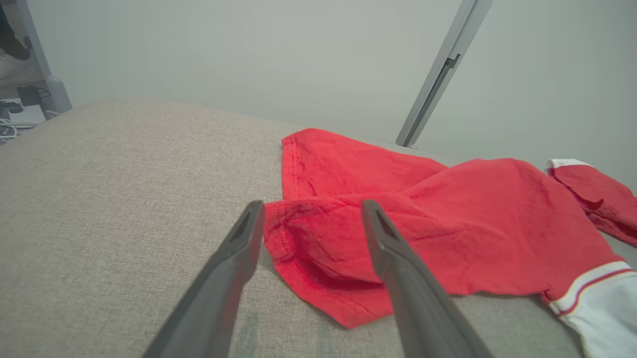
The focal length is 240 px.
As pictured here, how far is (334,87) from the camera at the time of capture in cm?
63.3

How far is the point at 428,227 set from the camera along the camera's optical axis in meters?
0.192

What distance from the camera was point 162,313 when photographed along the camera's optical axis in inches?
5.84

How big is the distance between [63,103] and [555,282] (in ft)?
3.406

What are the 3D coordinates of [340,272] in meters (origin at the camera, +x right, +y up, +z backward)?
(0.015, -0.064, -0.162)

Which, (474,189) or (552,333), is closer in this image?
(552,333)

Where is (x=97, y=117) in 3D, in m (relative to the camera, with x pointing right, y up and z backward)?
(-0.289, 0.077, -0.313)

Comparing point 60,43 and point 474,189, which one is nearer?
point 474,189

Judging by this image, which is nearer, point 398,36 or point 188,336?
point 188,336

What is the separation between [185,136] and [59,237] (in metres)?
0.168

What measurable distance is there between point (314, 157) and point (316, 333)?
180mm

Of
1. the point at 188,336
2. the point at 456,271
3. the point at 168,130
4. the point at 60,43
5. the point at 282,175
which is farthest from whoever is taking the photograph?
the point at 60,43

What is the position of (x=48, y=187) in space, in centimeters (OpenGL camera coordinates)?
(-23.8, -1.0, -20.5)

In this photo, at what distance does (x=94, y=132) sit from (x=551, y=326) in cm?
50.8

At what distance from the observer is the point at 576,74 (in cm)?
61.1

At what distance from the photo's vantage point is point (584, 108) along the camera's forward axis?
2.187 feet

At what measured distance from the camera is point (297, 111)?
0.672m

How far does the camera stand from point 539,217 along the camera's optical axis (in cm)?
26.1

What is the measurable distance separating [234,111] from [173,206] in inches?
19.80

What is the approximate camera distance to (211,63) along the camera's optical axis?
0.590 metres

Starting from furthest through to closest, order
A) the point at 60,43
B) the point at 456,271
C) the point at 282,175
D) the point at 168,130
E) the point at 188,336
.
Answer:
the point at 60,43, the point at 168,130, the point at 282,175, the point at 456,271, the point at 188,336

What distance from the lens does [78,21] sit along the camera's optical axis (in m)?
0.517

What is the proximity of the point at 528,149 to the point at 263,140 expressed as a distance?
85.1cm
